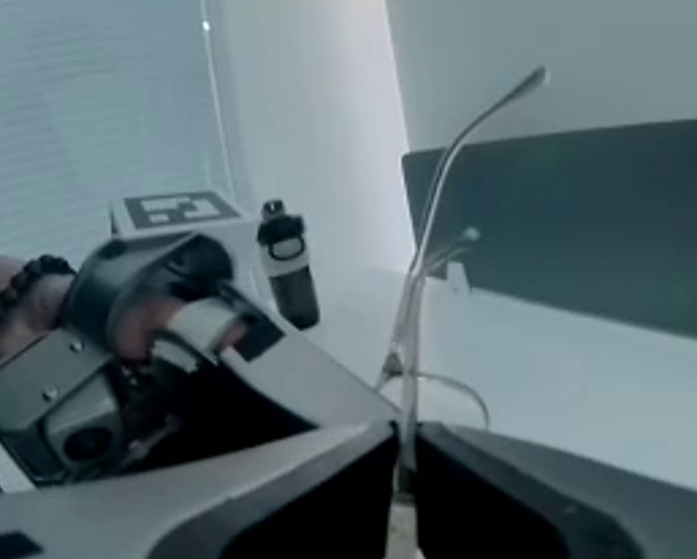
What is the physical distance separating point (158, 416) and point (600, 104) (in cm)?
66.9

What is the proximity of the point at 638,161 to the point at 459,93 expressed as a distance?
19.63 inches

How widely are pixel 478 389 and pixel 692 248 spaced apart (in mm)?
275

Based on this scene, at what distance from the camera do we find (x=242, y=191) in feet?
2.863

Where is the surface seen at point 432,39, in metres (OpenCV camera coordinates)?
(0.172, -0.518, 0.774)

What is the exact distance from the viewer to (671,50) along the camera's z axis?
0.396 metres

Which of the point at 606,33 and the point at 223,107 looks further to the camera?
the point at 223,107

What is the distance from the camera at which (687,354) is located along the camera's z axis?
35.3 cm

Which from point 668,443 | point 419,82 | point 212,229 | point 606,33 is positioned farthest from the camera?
point 419,82

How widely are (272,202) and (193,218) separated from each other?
49.9 centimetres

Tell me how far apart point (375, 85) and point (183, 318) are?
91.4 centimetres

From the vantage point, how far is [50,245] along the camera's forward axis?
738 mm

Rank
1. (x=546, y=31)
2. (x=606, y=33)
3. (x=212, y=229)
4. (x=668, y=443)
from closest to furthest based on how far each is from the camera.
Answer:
(x=212, y=229) → (x=668, y=443) → (x=606, y=33) → (x=546, y=31)

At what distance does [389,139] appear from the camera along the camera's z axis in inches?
38.02

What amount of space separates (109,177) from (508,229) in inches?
29.51

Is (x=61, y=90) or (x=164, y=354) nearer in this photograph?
(x=164, y=354)

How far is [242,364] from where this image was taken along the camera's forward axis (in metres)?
0.145

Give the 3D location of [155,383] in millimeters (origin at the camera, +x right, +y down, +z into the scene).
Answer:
(-79, 44, 165)

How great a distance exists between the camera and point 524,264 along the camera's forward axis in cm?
55.5

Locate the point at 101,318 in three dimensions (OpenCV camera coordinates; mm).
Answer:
(-91, 16, 144)

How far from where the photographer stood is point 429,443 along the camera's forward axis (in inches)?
3.87

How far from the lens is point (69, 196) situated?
736 millimetres

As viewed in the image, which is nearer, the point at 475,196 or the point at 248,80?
the point at 475,196
